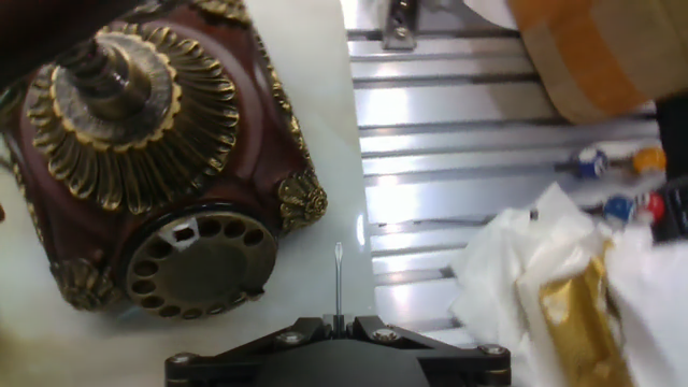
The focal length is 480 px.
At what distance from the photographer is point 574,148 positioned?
1.419 ft

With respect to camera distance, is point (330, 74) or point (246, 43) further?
point (330, 74)

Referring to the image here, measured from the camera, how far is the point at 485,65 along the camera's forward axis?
1.380 ft

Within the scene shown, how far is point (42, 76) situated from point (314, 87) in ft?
0.627

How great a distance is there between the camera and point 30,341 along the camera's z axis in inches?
12.96

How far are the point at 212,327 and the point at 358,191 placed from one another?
0.149 meters

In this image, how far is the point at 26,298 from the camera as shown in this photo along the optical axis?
33.1 cm

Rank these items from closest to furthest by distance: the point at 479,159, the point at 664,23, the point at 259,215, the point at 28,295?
the point at 259,215 → the point at 664,23 → the point at 28,295 → the point at 479,159

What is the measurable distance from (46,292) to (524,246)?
35.4 centimetres

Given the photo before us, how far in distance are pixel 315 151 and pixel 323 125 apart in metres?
0.022

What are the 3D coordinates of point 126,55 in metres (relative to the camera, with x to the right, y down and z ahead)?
(-0.090, -0.054, 0.199)

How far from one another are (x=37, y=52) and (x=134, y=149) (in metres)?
0.104

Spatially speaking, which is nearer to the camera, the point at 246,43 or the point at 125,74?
the point at 125,74

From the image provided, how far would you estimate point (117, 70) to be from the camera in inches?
7.44

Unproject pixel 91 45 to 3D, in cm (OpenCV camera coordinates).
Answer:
(-8.7, -4.9, 16.6)

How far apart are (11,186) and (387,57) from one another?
0.292m

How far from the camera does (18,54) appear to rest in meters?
0.117

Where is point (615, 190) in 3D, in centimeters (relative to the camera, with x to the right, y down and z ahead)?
(24.0, 0.2, 43.7)

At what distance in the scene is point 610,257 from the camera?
0.367 meters

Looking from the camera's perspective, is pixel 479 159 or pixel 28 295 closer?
pixel 28 295

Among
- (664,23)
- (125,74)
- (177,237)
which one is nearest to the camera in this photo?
(125,74)

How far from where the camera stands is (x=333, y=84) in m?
0.390

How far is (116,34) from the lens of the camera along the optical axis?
0.211 meters
